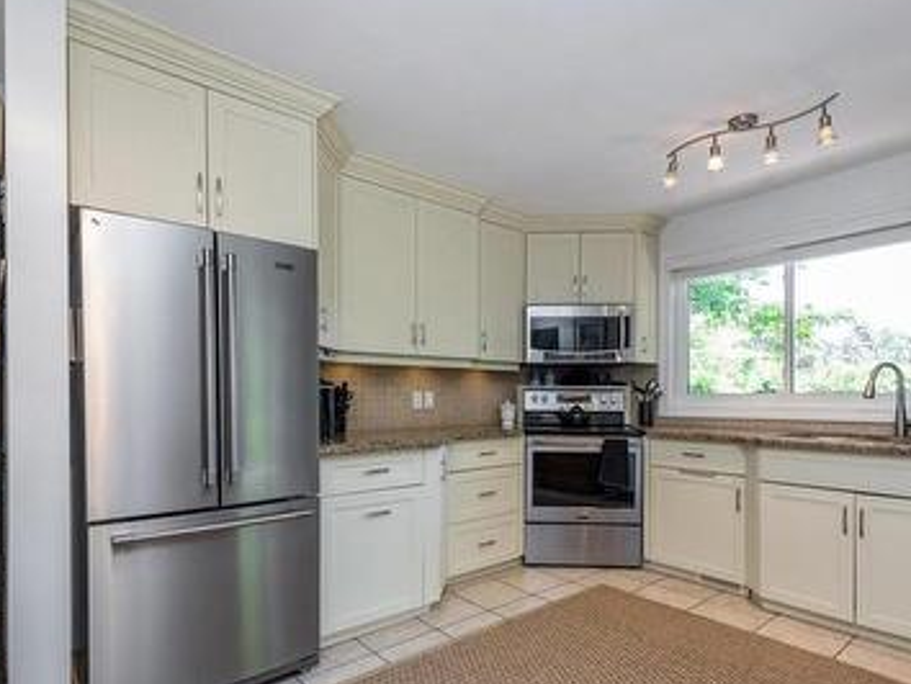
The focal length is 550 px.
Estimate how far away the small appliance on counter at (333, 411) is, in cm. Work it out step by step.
Opposite edges: (335, 381), (335, 443)
Actual span: about 31.2 cm
Span in the image = 443 - 381 = 62 px
Depth = focal length * actual span / span in the image = 550 * 31.2 / 62 = 276.8 cm
